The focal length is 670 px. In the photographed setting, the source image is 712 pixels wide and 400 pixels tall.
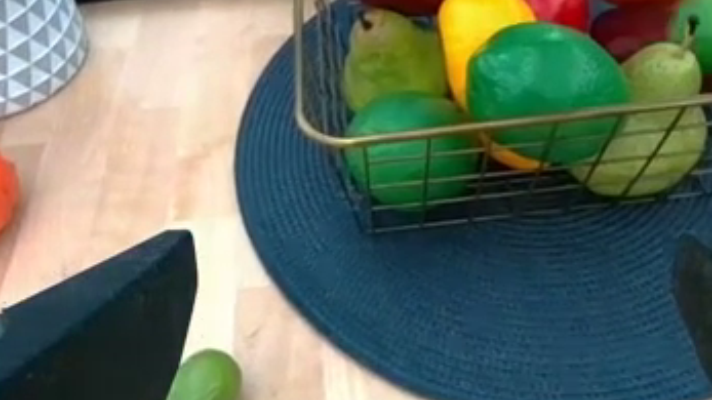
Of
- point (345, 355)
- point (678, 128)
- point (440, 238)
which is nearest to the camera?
point (678, 128)

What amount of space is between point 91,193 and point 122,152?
0.117 ft

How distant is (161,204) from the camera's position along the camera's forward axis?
42.4 cm

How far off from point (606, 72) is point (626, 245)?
11.7cm

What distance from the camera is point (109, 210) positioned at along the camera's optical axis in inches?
16.70

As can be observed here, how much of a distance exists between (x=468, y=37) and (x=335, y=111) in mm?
123

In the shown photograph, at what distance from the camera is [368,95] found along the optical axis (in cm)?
38.8

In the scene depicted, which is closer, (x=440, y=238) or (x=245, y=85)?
(x=440, y=238)

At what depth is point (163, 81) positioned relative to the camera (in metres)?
0.489

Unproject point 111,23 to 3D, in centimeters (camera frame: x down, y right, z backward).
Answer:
(-14.3, -19.8, -53.4)

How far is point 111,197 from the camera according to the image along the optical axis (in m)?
0.430

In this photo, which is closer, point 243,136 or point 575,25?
point 575,25

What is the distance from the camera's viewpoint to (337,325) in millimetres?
361

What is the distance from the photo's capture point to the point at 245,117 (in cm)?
45.7

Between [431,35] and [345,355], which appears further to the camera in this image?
[431,35]

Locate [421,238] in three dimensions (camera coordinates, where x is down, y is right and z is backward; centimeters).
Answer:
(2.2, 3.8, -38.8)

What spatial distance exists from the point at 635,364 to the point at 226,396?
202mm

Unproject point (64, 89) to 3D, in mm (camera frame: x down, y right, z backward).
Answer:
(-83, -216, -493)

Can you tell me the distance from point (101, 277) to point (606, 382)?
0.300 meters

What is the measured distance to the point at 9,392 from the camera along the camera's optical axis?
64mm

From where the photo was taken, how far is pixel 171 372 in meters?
0.101

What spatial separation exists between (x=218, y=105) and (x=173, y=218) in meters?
0.096

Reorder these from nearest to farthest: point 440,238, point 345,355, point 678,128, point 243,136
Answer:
point 678,128 < point 345,355 < point 440,238 < point 243,136
